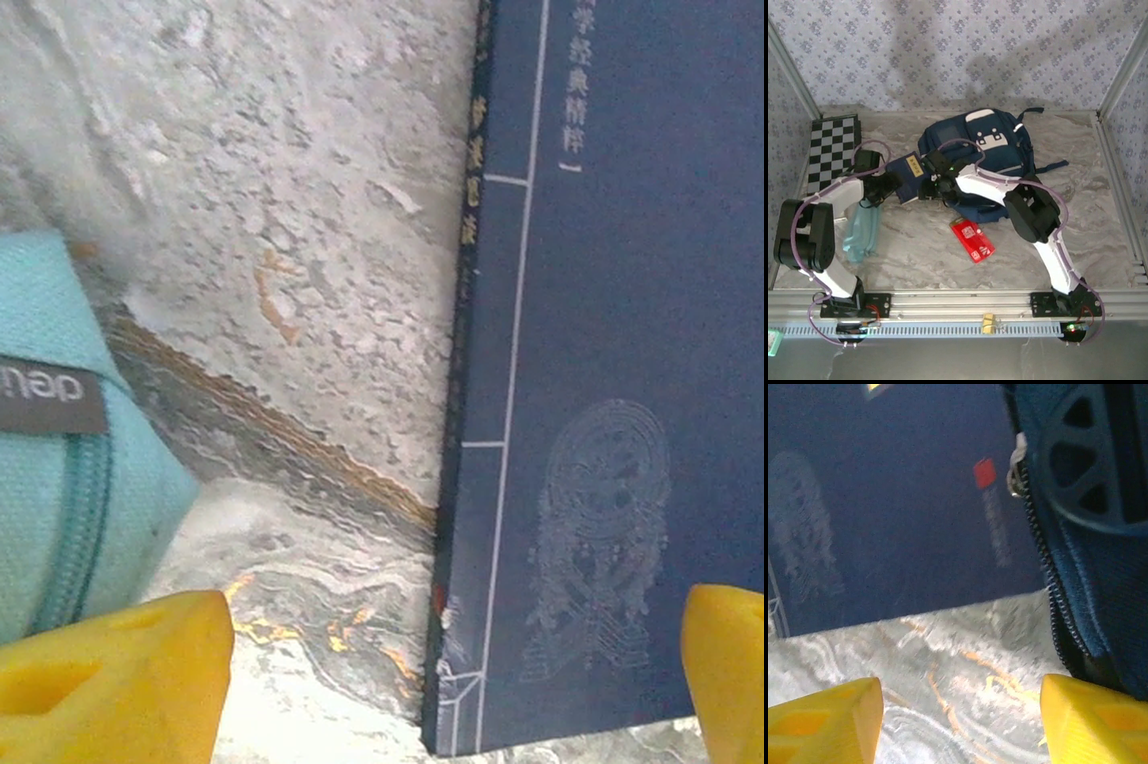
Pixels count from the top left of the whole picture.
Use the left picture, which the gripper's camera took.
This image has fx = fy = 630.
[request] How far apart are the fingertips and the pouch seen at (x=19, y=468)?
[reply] Around 0.061 metres
